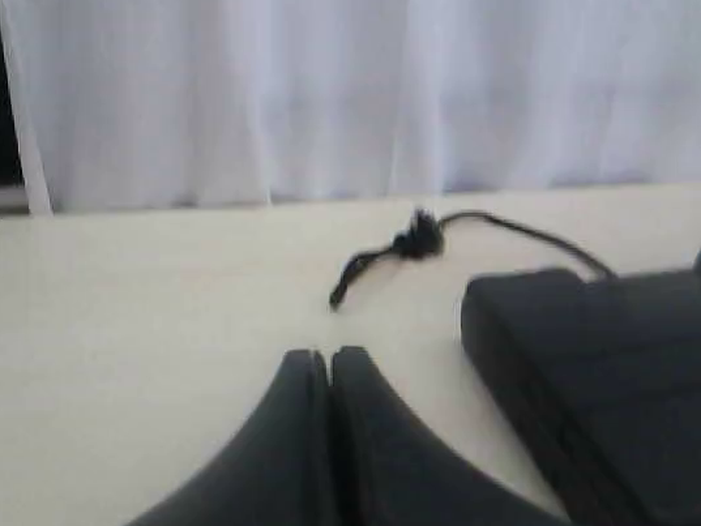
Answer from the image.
### checking depth order, the knot at (415,239) or the case at (614,373) nearer the camera?
The case

### For this photo, is the spot at pixel (259,0) or the spot at pixel (400,128) closer to the camera?
The spot at pixel (259,0)

### Need depth of the spot at pixel (20,383) from the camera.
16.6 inches

### Calculate the distance from the case at (614,373) to the spot at pixel (513,22).
16.2 inches

### What's the range from the camera to the spot at pixel (665,490)?
11.8 inches

